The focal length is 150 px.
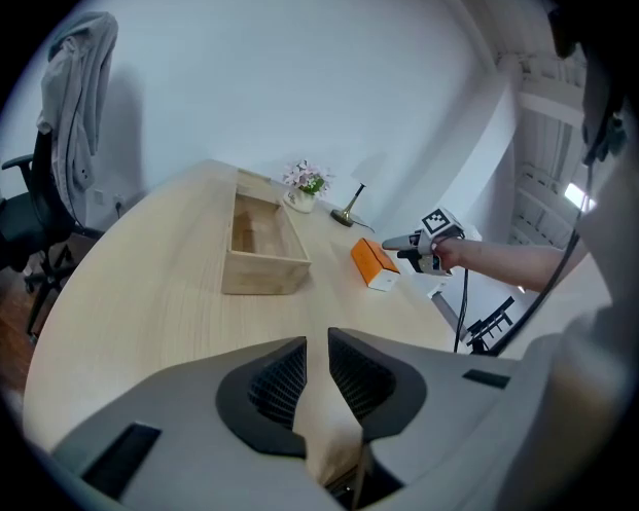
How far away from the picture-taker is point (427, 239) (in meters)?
0.320

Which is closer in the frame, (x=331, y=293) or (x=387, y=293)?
(x=331, y=293)

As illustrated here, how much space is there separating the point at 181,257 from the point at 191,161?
724mm

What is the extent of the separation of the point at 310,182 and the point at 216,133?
1.817 feet

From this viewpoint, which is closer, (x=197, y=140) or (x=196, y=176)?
(x=196, y=176)

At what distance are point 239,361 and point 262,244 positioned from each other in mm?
277

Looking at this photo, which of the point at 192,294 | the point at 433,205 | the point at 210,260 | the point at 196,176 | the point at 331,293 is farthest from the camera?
the point at 433,205

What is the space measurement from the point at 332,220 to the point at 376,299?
17.73 inches

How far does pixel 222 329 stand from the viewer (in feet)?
0.537

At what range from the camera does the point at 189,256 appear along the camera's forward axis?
0.681ft

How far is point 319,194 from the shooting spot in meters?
0.555

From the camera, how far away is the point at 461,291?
2.937m

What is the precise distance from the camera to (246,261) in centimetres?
17.7

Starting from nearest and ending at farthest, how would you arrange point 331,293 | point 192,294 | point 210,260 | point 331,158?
1. point 192,294
2. point 210,260
3. point 331,293
4. point 331,158

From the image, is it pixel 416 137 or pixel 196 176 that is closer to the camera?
pixel 196 176

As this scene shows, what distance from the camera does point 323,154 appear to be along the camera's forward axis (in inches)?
30.28

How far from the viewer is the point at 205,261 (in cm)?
21.9

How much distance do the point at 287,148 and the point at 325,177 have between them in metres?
0.358

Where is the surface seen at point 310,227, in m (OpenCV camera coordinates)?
(-0.032, -0.096, 0.529)

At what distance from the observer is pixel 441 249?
0.302 m

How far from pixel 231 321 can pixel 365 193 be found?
107.6 centimetres

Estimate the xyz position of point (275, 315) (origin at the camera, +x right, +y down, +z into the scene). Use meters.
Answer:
(-0.067, 0.090, 0.220)

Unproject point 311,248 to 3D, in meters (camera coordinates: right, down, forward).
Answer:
(-0.023, -0.020, 0.427)
